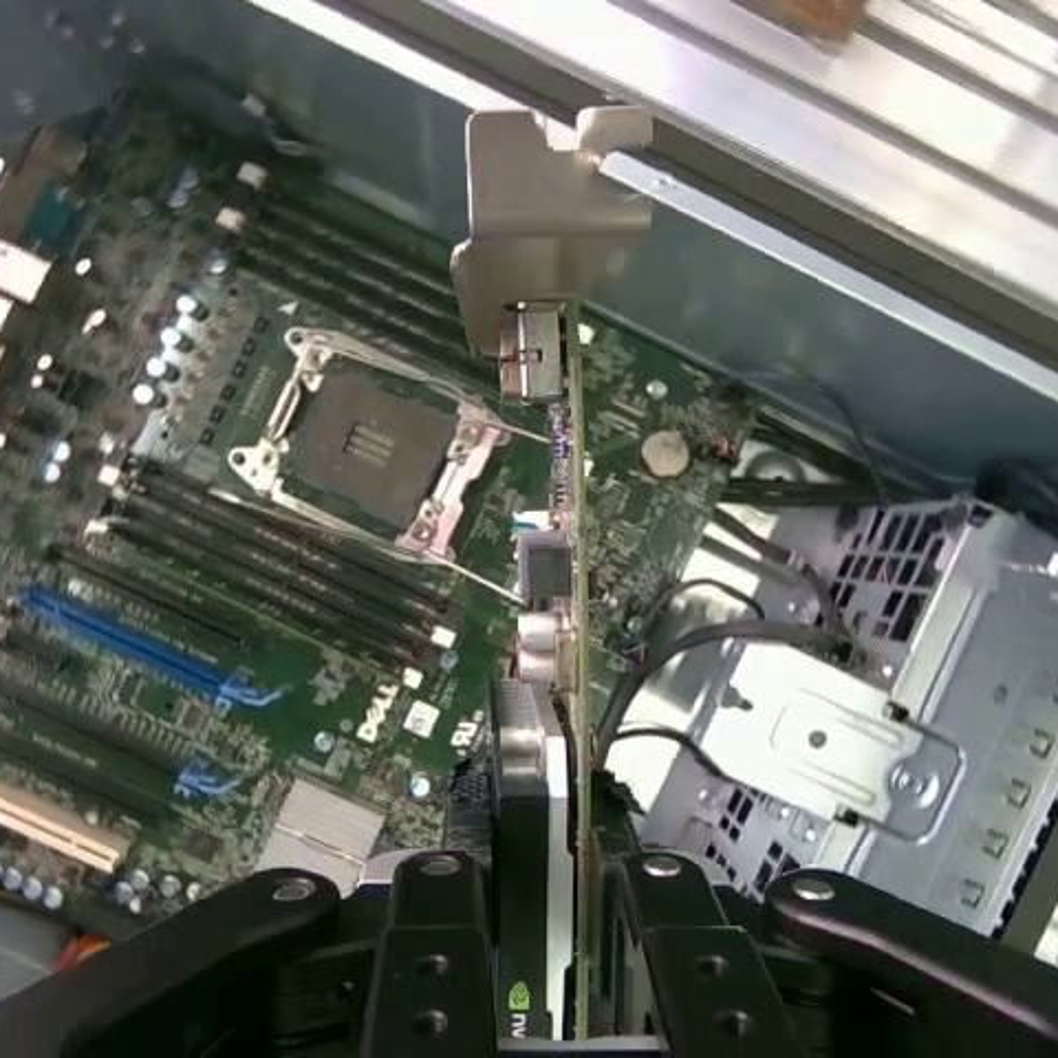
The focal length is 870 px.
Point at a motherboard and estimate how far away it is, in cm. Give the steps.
Location: (208, 638)
Edge pixels: (125, 913), (329, 179)
Apparent size = √((329 − 125)² + (913 − 179)²) = 762 px
Real size ≈ 31.7 cm
Depth = focal length × real size ÷ apparent size = 870 × 31.7 ÷ 762 = 36.2 cm
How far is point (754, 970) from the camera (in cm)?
8.1
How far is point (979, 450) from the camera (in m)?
0.31
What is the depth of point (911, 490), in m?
0.38
